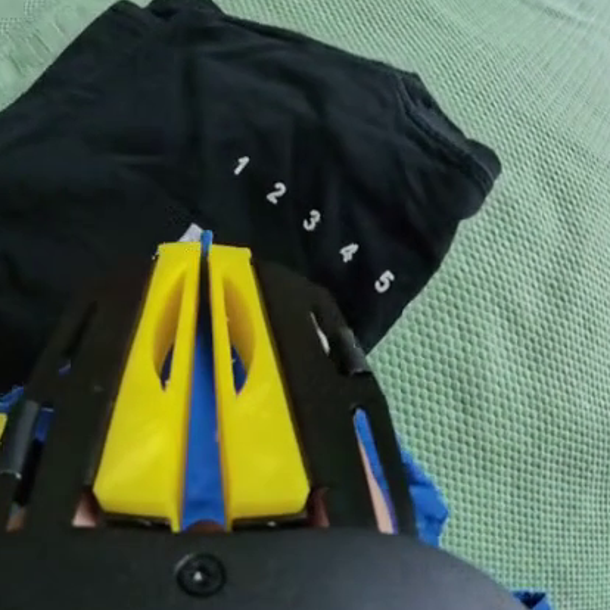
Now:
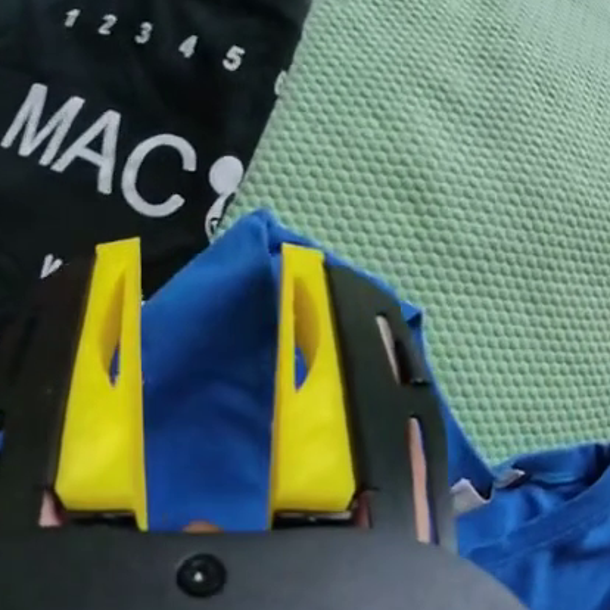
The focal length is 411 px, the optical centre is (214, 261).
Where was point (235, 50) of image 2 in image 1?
[387, 274]
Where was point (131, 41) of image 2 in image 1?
[298, 224]
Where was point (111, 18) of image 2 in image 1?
[281, 187]
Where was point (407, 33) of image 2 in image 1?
[503, 250]
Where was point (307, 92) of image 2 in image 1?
hidden
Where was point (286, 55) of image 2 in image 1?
[420, 285]
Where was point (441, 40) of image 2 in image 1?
[526, 263]
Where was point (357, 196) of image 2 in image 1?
[425, 391]
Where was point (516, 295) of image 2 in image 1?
[508, 482]
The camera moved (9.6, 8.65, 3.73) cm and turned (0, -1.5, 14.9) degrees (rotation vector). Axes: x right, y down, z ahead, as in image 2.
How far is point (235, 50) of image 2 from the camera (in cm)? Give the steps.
Match in image 1: (387, 274)
Lens distortion: too large to triangulate
Depth by eye ~ 19.3 cm
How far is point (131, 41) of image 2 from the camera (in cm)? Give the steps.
Match in image 1: (298, 224)
Lens distortion: too large to triangulate
Depth by eye ~ 21.0 cm
